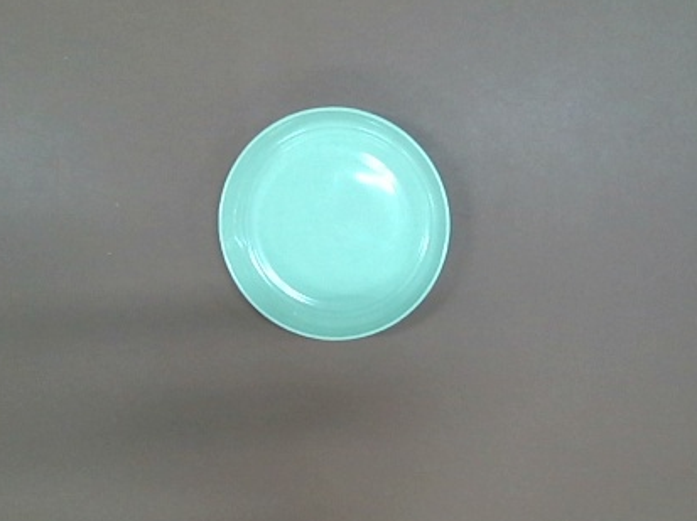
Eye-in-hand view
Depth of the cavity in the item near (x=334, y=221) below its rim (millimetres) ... 19 millimetres
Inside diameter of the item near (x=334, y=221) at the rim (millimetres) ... 187 millimetres
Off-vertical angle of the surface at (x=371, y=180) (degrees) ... 89 degrees
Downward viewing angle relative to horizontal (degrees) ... 82 degrees
